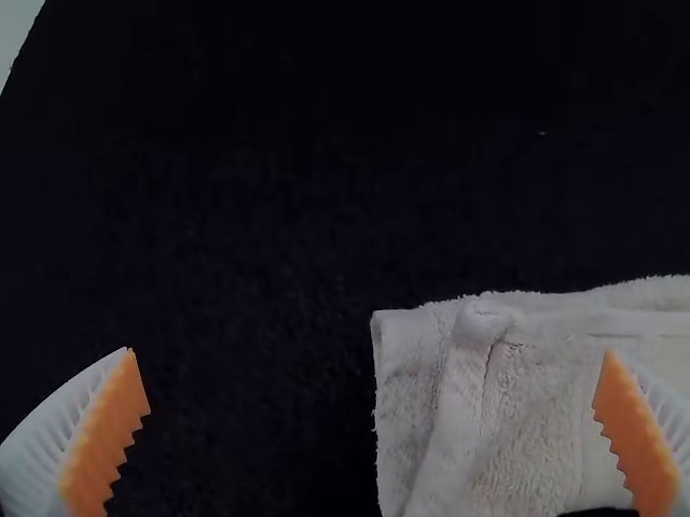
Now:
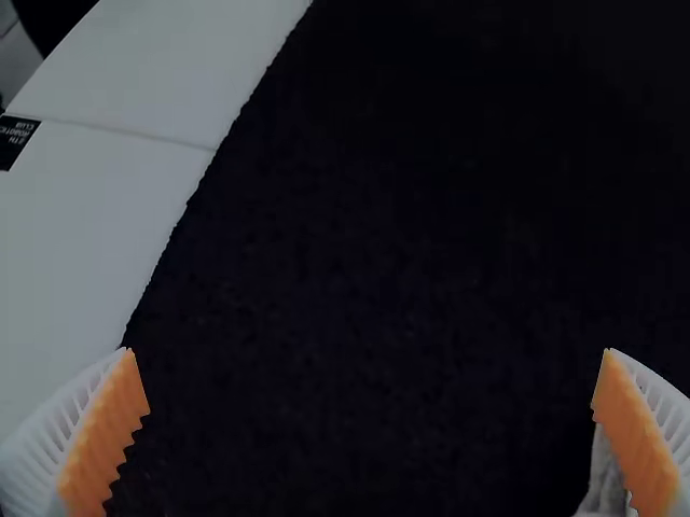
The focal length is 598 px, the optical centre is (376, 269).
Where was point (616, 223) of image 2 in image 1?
[357, 107]
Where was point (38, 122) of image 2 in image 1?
out of view
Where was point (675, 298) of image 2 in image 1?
[456, 166]
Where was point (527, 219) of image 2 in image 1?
[243, 143]
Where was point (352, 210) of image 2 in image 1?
[65, 211]
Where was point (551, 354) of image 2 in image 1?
[295, 288]
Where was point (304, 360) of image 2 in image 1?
[48, 381]
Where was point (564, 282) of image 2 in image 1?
[297, 198]
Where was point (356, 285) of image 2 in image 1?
[77, 287]
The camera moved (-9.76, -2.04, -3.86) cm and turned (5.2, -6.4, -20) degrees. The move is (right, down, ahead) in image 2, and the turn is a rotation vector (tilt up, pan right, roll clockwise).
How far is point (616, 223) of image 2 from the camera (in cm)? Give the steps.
Match in image 1: (357, 107)
Lens distortion: too large to triangulate
Estimated depth ~ 32.9 cm
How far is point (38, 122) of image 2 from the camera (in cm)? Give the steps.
Match in image 1: out of view, so can't triangulate
Estimated depth ~ 34.9 cm
